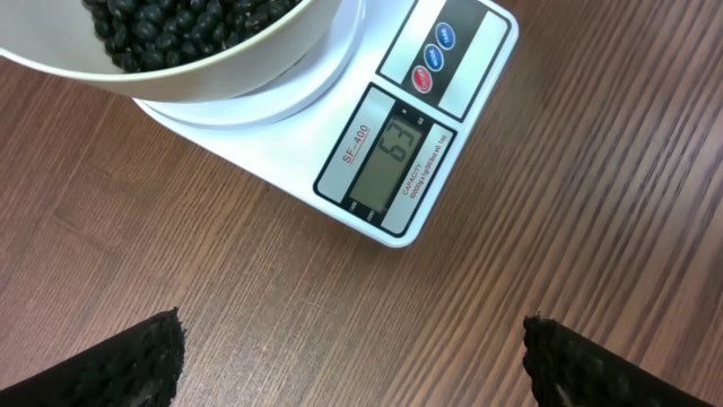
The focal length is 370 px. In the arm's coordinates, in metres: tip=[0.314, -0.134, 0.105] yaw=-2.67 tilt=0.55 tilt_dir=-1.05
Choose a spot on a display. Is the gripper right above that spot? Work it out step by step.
Display: at (393, 155)
Spot straight below the gripper: (366, 282)
Offset right in the picture: about 0.014 m
Offset up in the picture: about 0.070 m
Picture right, in the arm's axes = (cos(yaw), sin(yaw)) = (cos(-2.67), sin(-2.67)) = (-0.891, -0.454)
Picture up, in the arm's axes = (-sin(yaw), cos(yaw)) = (0.454, -0.891)
Move = offset right * picture right + offset up * picture up = 0.014 * (-0.891, -0.454) + 0.070 * (0.454, -0.891) = (0.019, -0.069) m
Target = tip + move = (0.314, -0.134) + (0.019, -0.069) = (0.333, -0.203) m
Length of the move = sqrt(0.019^2 + (-0.069)^2) = 0.072 m
Lined up (within 0.02 m)? 0.072 >= 0.02, so no
